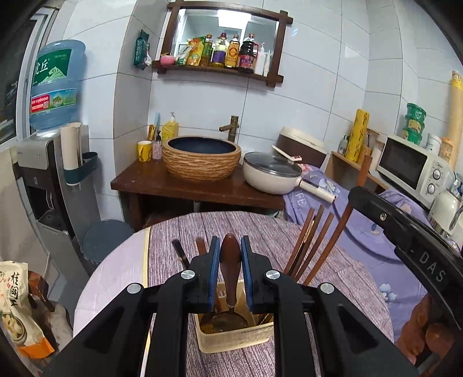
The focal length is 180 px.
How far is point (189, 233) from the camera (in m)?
0.478
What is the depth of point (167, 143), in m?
0.788
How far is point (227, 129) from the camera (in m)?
0.919
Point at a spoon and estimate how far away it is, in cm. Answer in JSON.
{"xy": [231, 260], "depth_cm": 11.8}
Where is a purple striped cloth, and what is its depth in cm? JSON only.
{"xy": [260, 229], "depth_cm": 55.9}
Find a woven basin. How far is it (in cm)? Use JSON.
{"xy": [201, 158], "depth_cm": 67.6}
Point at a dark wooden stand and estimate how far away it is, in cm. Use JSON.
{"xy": [188, 188], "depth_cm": 72.0}
